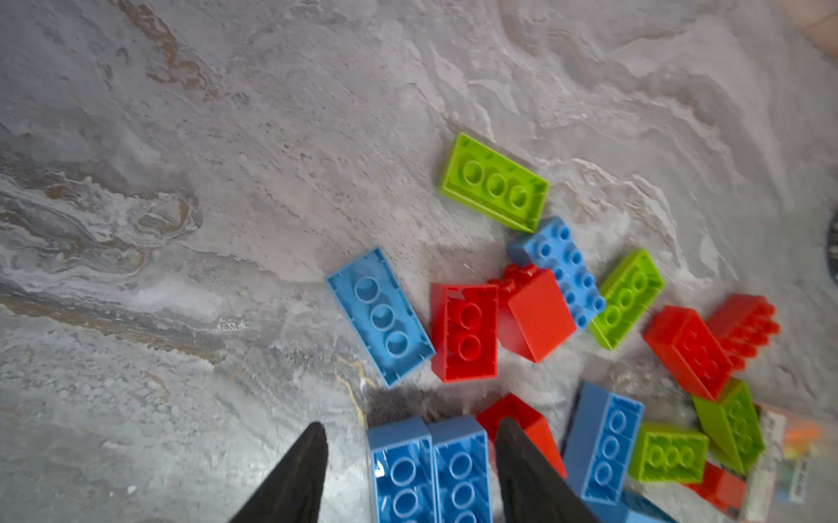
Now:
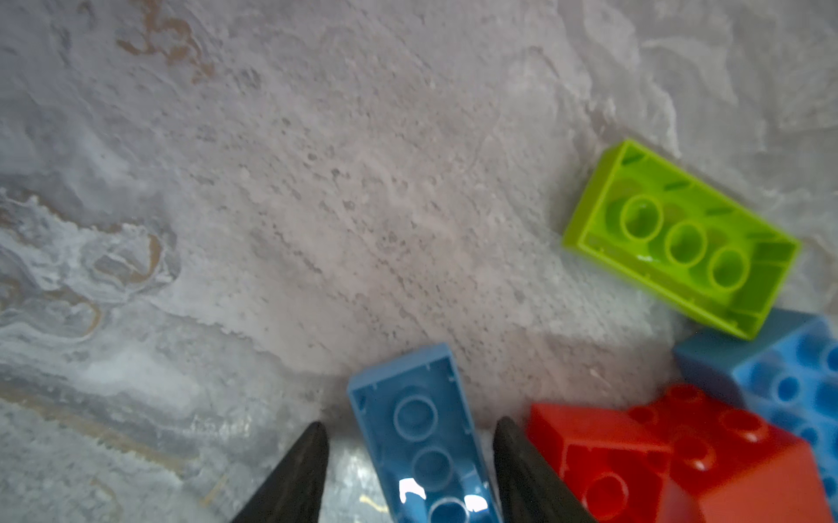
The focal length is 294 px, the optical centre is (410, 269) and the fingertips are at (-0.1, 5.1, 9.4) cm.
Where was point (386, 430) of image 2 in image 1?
[352, 299]
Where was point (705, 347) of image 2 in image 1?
[517, 241]
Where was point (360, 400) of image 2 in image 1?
[333, 284]
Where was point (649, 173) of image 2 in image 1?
[475, 150]
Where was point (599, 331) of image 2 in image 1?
[465, 241]
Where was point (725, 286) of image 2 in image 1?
[519, 206]
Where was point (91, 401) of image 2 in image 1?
[140, 317]
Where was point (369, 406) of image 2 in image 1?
[339, 287]
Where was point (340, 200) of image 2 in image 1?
[307, 172]
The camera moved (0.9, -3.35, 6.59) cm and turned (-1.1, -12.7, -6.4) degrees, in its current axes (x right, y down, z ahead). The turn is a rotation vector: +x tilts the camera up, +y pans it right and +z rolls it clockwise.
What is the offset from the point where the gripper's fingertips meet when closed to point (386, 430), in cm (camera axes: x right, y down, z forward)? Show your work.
Same point in image 1: (352, 299)
Lens distortion: small
Corrected for the turn = (352, 299) rotated by (1.1, 12.7, 6.4) degrees = (415, 290)
Disparity in y = 290 - 430 = -140 px
Pixels from centre = 290 - 269 = 21 px
Depth = (focal length * move down - pixels from centre * move ahead) / disparity = (294 * (-3.35) - 21 * 6.59) / (-140) = (-984.9 - 138.39) / (-140) = -1123.29 / (-140) = 8.0 cm
Right of the camera ≈ -0.6 cm
Down from the camera ≈ 4.1 cm
From the fingertips = (right, down, depth) - fingertips = (-0.6, 4.1, 8.0) - (-0.1, 5.1, 9.4) = (-0.5, -1.0, -1.4) cm
If I closed now, would that point be between the fingertips? maybe
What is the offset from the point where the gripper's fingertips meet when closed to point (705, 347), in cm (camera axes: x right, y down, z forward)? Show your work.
Same point in image 1: (517, 241)
Lens distortion: small
Corrected for the turn = (517, 241) rotated by (1.1, 12.7, 6.4) degrees = (602, 249)
Disparity in x = 602 - 705 = -103 px
Pixels from centre = 602 - 410 = 192 px
Depth = (focal length * move right - pixels from centre * move ahead) / disparity = (294 * 0.9 - 192 * 6.59) / (-103) = (264.6 - 1265.28) / (-103) = -1000.68 / (-103) = 9.7 cm
Right of the camera ≈ 9.8 cm
Down from the camera ≈ 2.4 cm
From the fingertips = (right, down, depth) - fingertips = (9.8, 2.4, 9.7) - (-0.1, 5.1, 9.4) = (9.9, -2.7, 0.3) cm
If I closed now, would that point be between the fingertips? no
